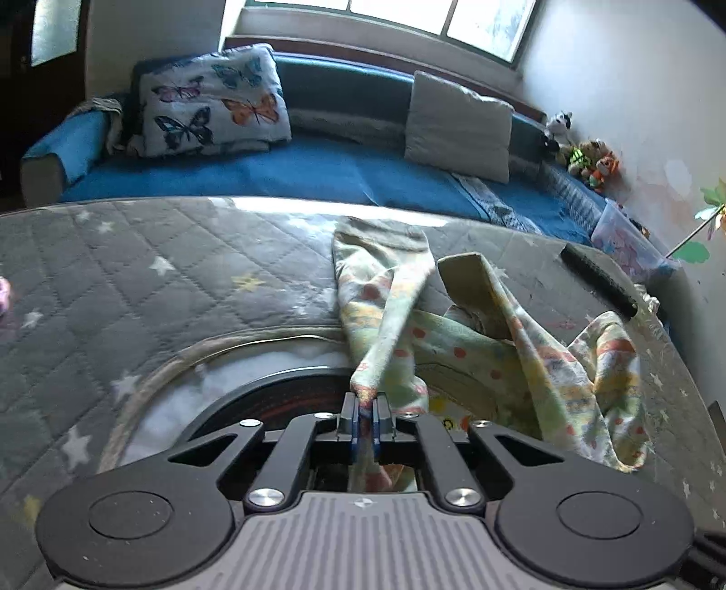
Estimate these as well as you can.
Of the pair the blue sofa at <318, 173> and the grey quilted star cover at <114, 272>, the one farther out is the blue sofa.
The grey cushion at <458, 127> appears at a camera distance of 141.0 cm.
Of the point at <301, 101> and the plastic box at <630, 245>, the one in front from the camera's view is the plastic box at <630, 245>.
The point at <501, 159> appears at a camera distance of 151.3 cm.
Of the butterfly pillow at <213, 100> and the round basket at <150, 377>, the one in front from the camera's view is the round basket.
